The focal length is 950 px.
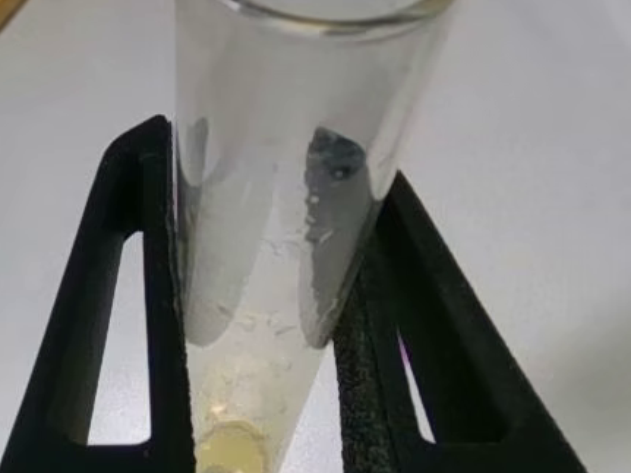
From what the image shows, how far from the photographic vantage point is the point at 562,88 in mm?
325

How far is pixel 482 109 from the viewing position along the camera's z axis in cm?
33.1

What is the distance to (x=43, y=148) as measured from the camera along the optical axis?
1.263ft

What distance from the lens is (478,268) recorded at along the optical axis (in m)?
0.326

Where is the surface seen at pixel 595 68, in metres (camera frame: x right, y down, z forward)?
(0.090, -0.056, 0.323)

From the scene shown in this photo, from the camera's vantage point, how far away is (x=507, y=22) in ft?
1.094

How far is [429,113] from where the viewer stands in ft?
1.106

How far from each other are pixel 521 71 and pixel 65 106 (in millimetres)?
182

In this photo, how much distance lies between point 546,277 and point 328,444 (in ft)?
0.300

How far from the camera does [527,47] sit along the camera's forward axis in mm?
330

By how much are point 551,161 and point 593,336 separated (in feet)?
0.187

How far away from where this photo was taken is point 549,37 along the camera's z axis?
329 millimetres

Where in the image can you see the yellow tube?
[318, 34]

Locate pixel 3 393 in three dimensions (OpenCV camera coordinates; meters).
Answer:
(-0.128, 0.064, 0.376)
